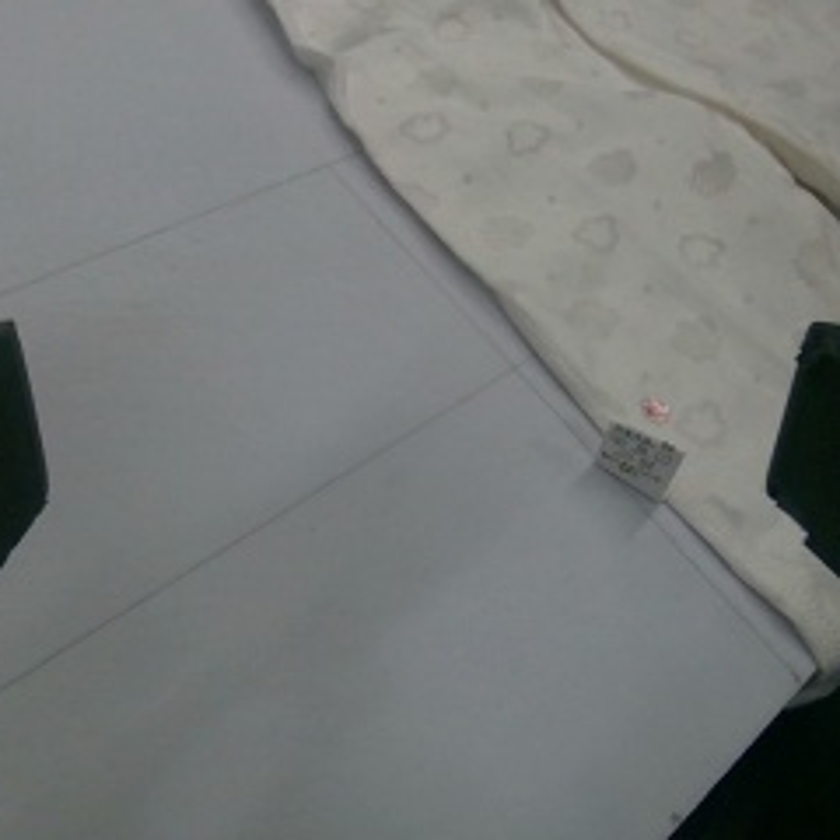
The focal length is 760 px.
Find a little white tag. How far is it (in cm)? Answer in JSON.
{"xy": [642, 463], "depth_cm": 19.5}
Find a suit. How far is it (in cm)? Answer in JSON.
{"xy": [610, 225], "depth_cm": 24.9}
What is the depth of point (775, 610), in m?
0.19
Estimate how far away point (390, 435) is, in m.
0.20
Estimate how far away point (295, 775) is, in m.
0.15
